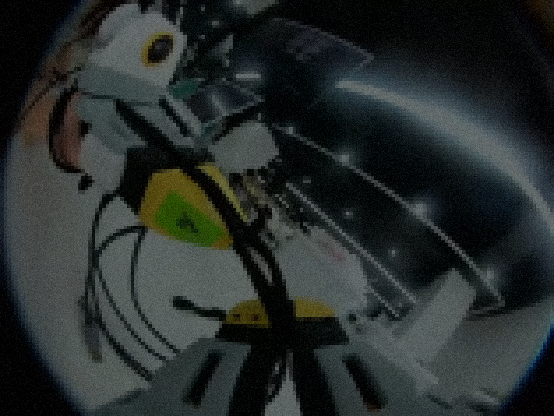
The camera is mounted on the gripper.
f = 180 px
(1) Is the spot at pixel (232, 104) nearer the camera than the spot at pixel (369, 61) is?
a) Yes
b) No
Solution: a
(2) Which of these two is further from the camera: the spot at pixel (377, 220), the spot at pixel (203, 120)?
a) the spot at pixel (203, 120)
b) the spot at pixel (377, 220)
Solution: b
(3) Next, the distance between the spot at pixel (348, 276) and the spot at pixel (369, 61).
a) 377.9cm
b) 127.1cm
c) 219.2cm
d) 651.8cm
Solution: c
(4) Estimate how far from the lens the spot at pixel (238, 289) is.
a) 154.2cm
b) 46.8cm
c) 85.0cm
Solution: b
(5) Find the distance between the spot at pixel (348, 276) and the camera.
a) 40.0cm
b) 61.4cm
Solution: b
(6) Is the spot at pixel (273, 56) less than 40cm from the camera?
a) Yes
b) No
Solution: b
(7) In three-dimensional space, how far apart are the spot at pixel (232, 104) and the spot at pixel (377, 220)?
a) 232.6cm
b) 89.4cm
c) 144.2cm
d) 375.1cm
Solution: d
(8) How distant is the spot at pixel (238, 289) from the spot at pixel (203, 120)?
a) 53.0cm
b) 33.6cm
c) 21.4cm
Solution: a
